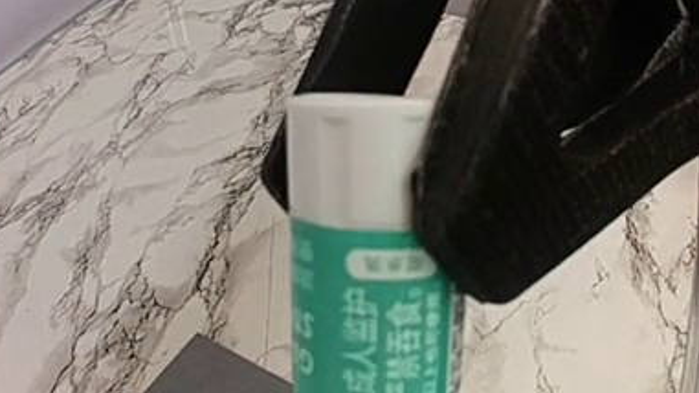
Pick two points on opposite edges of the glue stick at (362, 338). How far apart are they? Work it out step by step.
True size ~ 1.8 cm
Endpoints: (294, 340), (461, 336)
Apparent size = sqrt((461 - 294)**2 + (340 - 336)**2) = 167 px
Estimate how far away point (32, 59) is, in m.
0.630
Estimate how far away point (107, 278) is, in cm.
40.0
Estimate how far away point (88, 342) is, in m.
0.359
